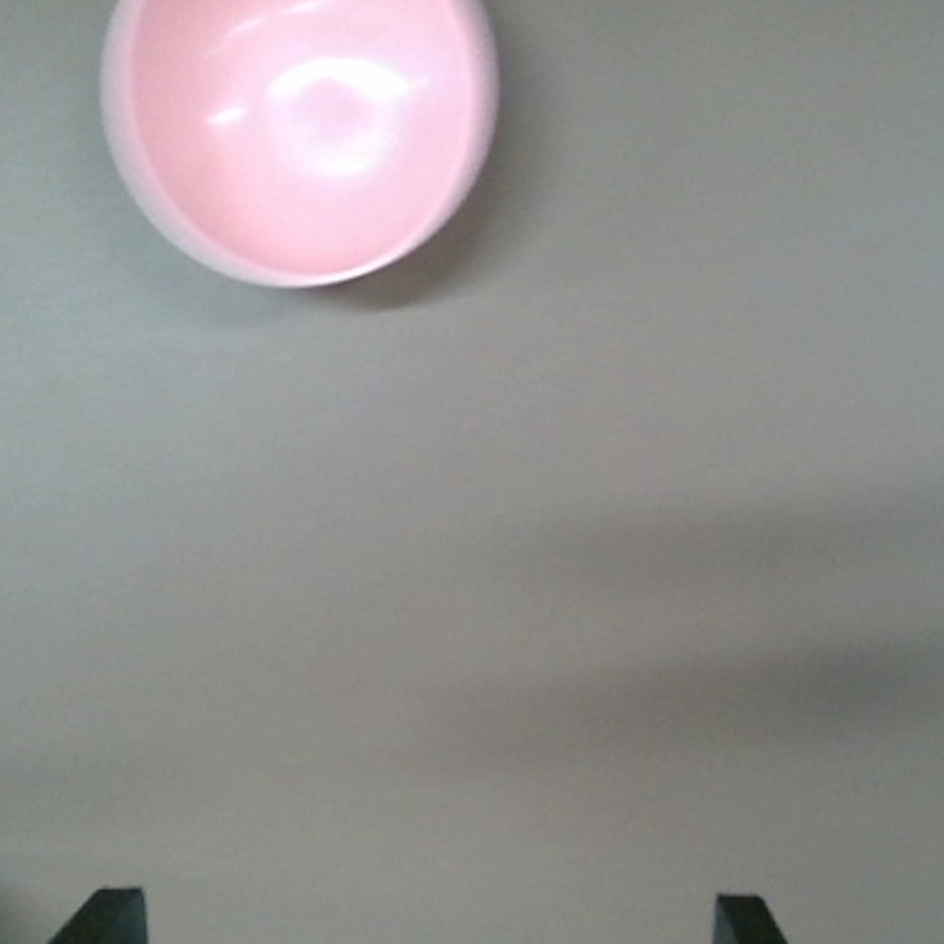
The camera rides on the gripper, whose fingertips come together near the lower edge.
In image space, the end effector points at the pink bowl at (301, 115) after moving up.
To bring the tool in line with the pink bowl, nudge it left.
